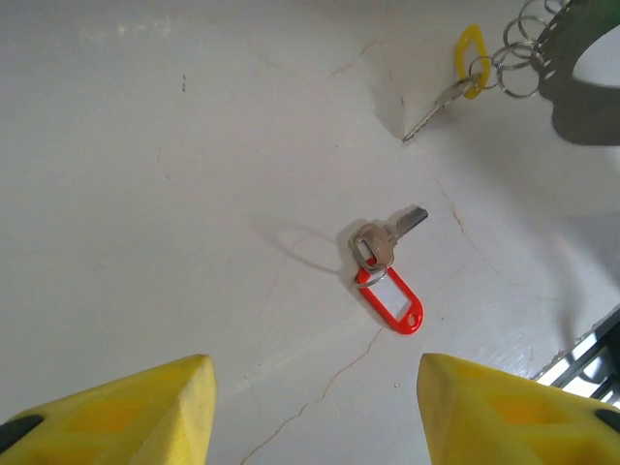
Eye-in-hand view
Depth estimate for the spot at pixel x=153, y=28, please.
A. 33.3 cm B. 146.3 cm C. 69.8 cm D. 15.9 cm
Answer: D
What's the distance to the bare table located at x=145, y=194 from the camera position?
A. 50.6 cm B. 91.6 cm C. 15.4 cm D. 27.9 cm
Answer: C
The spot at pixel x=380, y=442 — depth?
A. 33.4 cm B. 19.4 cm
Answer: B
distance camera the spot at pixel x=506, y=135
A. 11.1 cm B. 24.4 cm
Answer: B
Identify whichever of the spot at pixel x=289, y=354 and the spot at pixel x=507, y=60 lies farther from the camera.
A. the spot at pixel x=289, y=354 B. the spot at pixel x=507, y=60
Answer: B
